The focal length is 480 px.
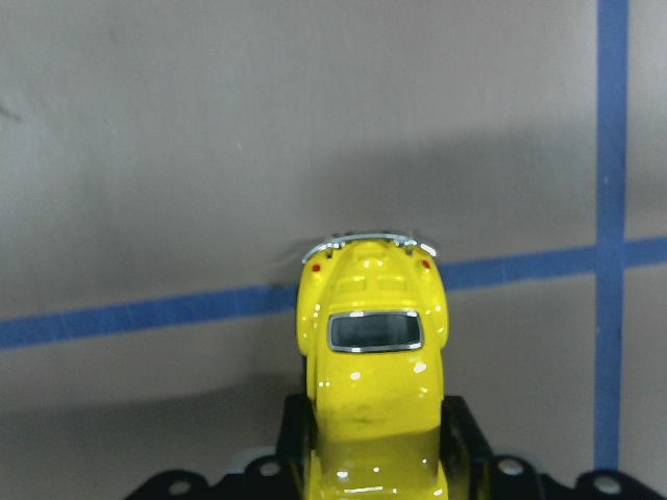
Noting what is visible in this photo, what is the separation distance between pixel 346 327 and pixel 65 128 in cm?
10.5

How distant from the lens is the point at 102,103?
0.146 m

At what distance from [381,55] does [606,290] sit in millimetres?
112

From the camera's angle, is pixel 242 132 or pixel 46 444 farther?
pixel 46 444

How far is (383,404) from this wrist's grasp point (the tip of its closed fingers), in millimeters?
30

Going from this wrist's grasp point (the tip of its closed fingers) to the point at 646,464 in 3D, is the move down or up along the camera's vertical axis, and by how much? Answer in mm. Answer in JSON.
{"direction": "down", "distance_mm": 27}

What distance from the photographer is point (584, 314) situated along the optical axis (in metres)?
0.173

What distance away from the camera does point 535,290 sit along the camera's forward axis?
0.170 meters

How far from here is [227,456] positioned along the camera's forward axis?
0.583ft

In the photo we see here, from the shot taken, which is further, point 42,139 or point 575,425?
point 575,425

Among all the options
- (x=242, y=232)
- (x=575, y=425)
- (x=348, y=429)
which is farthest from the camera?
(x=575, y=425)

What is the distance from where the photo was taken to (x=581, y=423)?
0.184 meters

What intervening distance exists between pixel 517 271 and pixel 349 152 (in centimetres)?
7.1

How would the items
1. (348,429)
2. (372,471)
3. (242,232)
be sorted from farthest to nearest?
(242,232) → (348,429) → (372,471)

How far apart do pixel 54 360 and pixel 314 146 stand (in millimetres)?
114

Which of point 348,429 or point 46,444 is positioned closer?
point 348,429

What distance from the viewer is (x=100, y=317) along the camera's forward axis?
0.532 feet

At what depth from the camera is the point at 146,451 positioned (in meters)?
0.175

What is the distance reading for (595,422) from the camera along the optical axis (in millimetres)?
183

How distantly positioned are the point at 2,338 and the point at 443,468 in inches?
5.83

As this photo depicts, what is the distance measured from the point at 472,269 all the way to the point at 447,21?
0.261ft

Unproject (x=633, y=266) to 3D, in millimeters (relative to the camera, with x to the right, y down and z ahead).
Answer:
(104, 5, 170)

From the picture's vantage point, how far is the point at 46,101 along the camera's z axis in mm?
145

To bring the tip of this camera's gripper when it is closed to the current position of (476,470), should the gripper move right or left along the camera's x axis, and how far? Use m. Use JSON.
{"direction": "right", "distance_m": 0.020}

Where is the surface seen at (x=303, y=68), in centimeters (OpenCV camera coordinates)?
(-1.0, -5.6, 14.8)

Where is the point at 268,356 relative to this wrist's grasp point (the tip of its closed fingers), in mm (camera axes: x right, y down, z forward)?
(-36, -21, 9)

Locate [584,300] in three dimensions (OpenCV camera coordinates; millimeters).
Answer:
(88, 17, 172)
